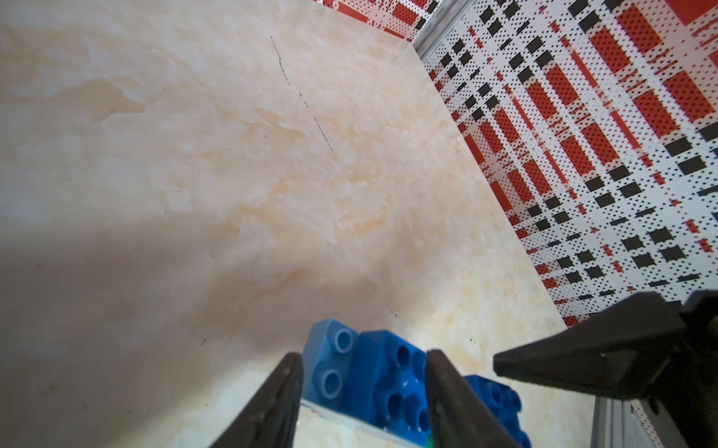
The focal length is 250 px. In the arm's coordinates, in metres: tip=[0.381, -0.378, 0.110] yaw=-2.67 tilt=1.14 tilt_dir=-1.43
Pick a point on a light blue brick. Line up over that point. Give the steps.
Light blue brick: at (329, 365)
Going straight down, the gripper lands at: (339, 366)
Error right in the picture ≈ -0.003 m
Error up in the picture ≈ 0.000 m
Picture right, in the arm's axes = (cos(yaw), sin(yaw)) = (cos(-2.67), sin(-2.67)) = (-0.891, -0.454)
Picture up, in the arm's axes = (-sin(yaw), cos(yaw)) = (0.454, -0.891)
Move = error right * picture right + error up * picture up = -0.003 * (-0.891, -0.454) + 0.000 * (0.454, -0.891) = (0.003, 0.001) m
New position = tip + move = (0.381, -0.378) + (0.003, 0.001) = (0.384, -0.377) m
Distance to move = sqrt(0.003^2 + 0.001^2) = 0.003 m
Lined up already (within 0.02 m)? 0.003 < 0.02, so yes
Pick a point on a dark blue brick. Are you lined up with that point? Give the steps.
Dark blue brick: at (388, 384)
Going straight down, the gripper lands at: (339, 366)
Error right in the picture ≈ 0.015 m
Error up in the picture ≈ -0.006 m
Picture right, in the arm's axes = (cos(yaw), sin(yaw)) = (cos(-2.67), sin(-2.67)) = (-0.891, -0.454)
Picture up, in the arm's axes = (-sin(yaw), cos(yaw)) = (0.454, -0.891)
Move = error right * picture right + error up * picture up = 0.015 * (-0.891, -0.454) + (-0.006) * (0.454, -0.891) = (-0.016, -0.001) m
New position = tip + move = (0.381, -0.378) + (-0.016, -0.001) = (0.365, -0.379) m
Distance to move = sqrt((-0.016)^2 + (-0.001)^2) = 0.016 m
Lined up (within 0.02 m)? 0.016 < 0.02, so yes
